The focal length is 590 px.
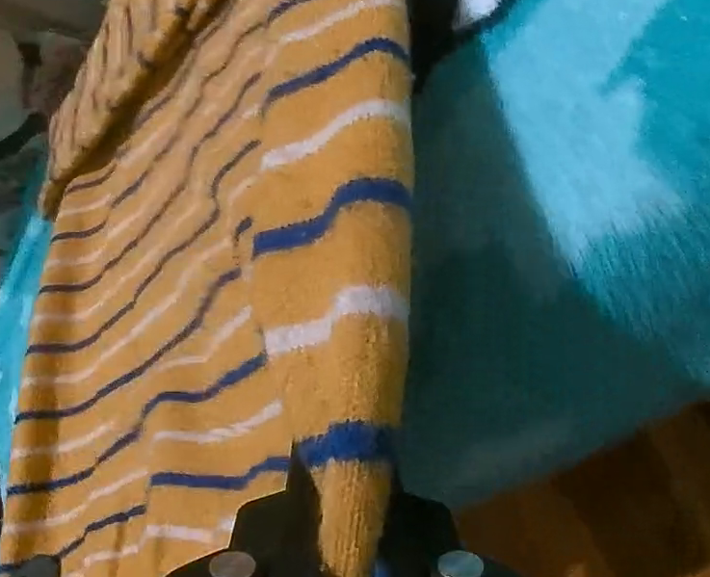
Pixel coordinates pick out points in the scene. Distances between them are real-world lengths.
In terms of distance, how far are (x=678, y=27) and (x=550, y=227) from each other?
0.058m

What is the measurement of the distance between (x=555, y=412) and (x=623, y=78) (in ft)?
0.289

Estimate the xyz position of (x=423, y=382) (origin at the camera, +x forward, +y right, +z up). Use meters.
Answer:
(0.162, 0.019, -0.026)

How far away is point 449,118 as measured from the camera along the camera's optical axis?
16.3 cm

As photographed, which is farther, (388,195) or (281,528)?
(388,195)

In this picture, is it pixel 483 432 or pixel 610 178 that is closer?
pixel 610 178

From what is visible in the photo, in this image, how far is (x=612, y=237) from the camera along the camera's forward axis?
0.125 meters

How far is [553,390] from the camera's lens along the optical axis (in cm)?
14.7

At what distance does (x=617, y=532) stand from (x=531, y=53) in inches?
32.65

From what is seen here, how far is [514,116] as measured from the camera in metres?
0.145

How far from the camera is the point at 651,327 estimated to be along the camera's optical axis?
128mm

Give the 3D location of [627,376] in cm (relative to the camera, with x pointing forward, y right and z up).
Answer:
(13.8, 6.9, -2.2)

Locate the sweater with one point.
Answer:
(227,249)

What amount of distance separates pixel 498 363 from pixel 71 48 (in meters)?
0.606

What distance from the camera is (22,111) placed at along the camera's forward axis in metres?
0.544

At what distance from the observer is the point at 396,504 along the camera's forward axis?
3.73 inches

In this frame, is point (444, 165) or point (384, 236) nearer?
point (384, 236)

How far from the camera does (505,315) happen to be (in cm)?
14.3
